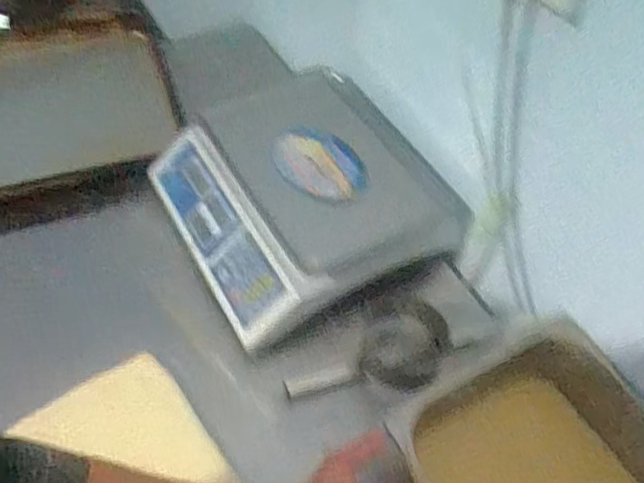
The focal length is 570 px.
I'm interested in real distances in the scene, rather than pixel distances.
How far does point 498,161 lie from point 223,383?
0.466 metres

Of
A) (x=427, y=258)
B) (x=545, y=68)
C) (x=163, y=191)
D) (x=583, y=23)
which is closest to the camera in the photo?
(x=583, y=23)

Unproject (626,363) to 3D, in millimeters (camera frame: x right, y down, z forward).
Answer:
(331, 132, 619)

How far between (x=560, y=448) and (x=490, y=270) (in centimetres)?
23.1

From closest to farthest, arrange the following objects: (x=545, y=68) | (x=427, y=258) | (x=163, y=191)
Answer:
(x=545, y=68) < (x=427, y=258) < (x=163, y=191)

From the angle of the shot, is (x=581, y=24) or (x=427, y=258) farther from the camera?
(x=427, y=258)

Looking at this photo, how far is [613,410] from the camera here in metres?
0.625

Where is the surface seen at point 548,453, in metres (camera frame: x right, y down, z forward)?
(0.260, 0.244, 0.655)

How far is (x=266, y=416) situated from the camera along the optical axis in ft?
2.601

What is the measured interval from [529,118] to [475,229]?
0.167m

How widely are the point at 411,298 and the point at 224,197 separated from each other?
0.300m

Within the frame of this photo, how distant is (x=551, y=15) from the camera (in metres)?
0.525

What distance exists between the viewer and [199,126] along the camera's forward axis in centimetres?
83.5

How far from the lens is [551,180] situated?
2.194 ft

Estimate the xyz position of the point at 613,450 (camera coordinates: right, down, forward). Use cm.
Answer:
(31.8, 22.8, 62.1)

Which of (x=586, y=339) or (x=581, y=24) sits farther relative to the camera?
(x=586, y=339)

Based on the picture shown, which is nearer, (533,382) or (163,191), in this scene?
(533,382)

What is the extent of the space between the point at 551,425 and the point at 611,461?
0.068 meters

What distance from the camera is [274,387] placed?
2.583 ft

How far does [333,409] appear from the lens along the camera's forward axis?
2.578 ft

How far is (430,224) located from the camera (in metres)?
0.752

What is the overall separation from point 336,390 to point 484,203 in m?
0.320

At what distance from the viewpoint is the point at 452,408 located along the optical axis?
2.294 feet
